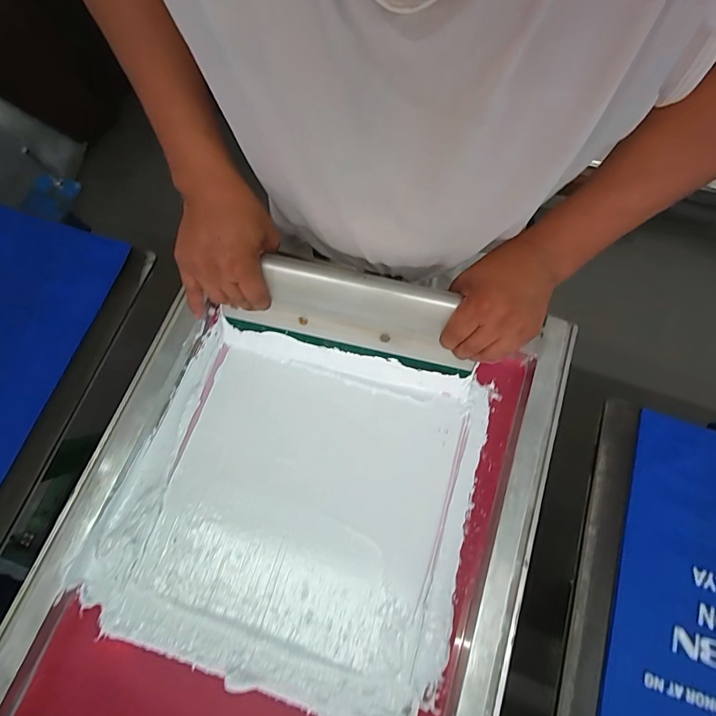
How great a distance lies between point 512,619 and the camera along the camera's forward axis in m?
0.373

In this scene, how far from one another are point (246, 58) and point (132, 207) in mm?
1854

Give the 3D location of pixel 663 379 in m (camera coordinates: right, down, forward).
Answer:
(1.340, 0.094, 1.652)

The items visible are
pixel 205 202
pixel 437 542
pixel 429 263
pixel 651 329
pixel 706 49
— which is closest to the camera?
pixel 706 49

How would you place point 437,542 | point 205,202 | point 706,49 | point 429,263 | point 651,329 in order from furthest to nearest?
point 651,329 > point 437,542 > point 429,263 > point 205,202 > point 706,49

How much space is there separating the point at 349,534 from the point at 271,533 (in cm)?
8.5

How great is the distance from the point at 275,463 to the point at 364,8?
0.407 metres

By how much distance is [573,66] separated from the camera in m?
0.164

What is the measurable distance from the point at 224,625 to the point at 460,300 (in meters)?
0.404

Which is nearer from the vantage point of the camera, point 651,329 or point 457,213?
point 457,213

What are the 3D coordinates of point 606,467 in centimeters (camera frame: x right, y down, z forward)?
(28.8, 12.7, 43.8)

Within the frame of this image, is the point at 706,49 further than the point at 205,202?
No

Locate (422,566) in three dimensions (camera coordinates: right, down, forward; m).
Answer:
(0.069, 0.224, 0.407)

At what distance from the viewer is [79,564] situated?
0.393 m

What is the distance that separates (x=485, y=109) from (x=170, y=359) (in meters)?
0.407

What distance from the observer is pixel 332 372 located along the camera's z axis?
47.1cm

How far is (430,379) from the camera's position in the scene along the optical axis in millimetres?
454

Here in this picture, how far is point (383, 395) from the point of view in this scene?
0.461 meters

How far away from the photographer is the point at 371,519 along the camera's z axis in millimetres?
423

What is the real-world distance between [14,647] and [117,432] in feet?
0.686

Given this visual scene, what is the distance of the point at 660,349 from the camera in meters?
1.697

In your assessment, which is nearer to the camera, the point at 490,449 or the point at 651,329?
the point at 490,449

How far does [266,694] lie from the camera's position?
37.0 cm
